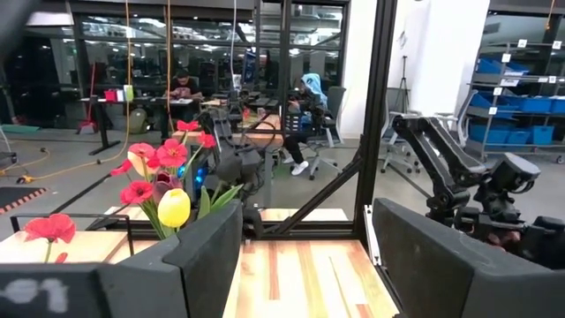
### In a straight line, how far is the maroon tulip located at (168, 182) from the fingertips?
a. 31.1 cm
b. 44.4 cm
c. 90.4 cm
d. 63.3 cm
b.

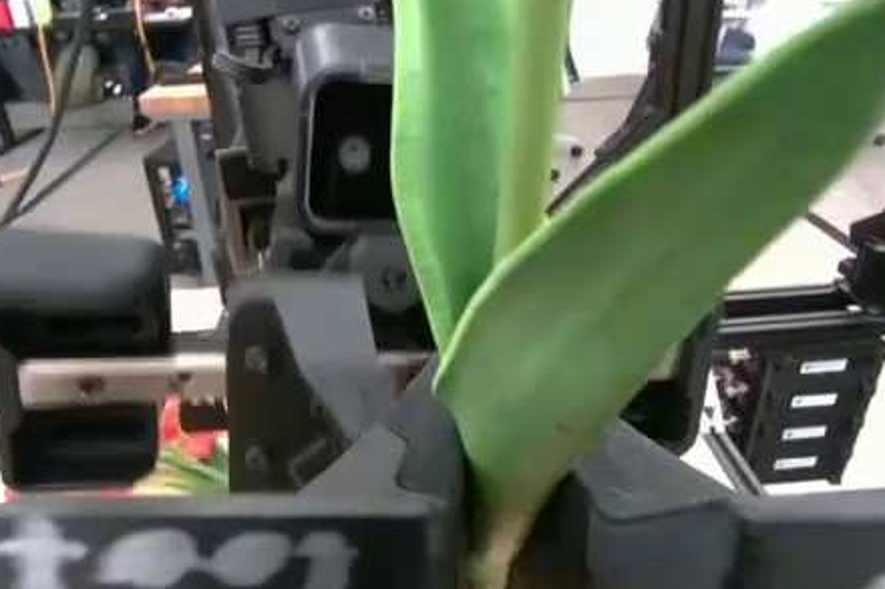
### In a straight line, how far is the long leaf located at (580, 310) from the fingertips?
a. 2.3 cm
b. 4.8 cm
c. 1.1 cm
b.

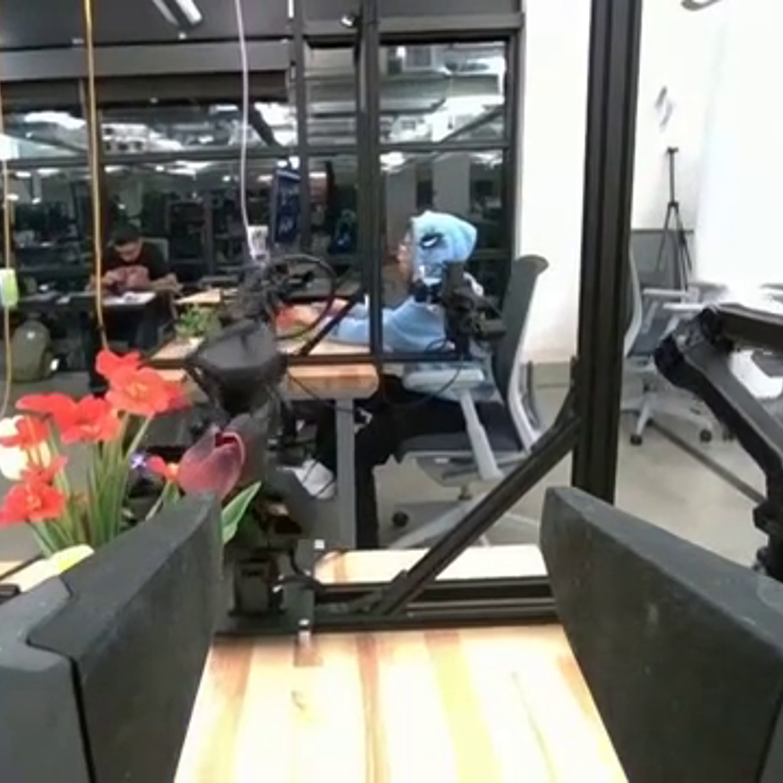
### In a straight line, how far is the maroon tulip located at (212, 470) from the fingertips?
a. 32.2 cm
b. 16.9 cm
a.

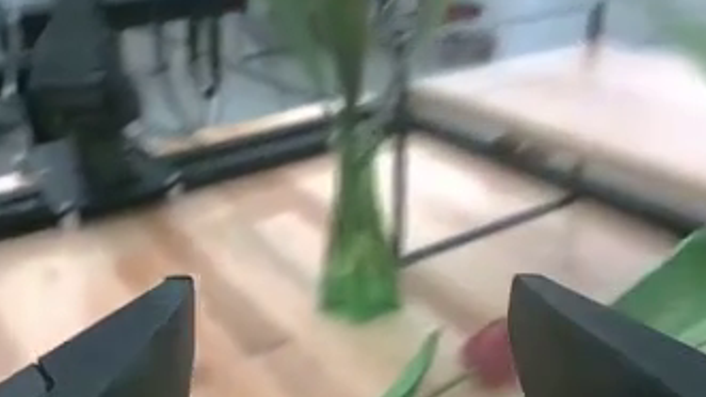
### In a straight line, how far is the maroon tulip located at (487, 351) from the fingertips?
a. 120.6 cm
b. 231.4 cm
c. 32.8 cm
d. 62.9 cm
c.

